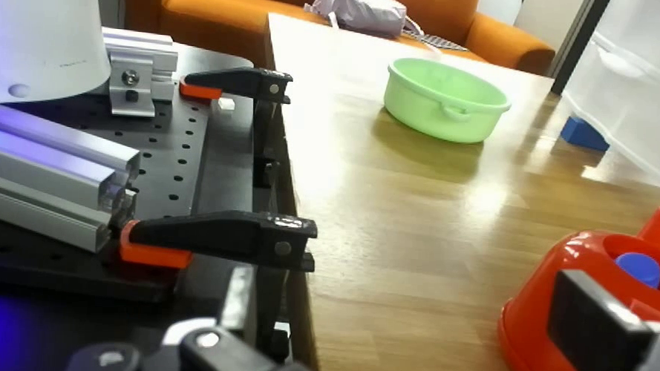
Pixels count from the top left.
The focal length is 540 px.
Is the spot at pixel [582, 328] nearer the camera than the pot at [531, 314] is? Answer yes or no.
yes
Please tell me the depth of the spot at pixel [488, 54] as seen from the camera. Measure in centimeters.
approximately 302.3 centimeters
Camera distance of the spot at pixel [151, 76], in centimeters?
approximately 45.1 centimeters
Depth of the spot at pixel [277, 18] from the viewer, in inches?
approximately 37.7 inches
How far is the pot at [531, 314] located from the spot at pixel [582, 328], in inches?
approximately 7.2 inches
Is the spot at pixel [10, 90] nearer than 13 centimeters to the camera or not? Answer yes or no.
no
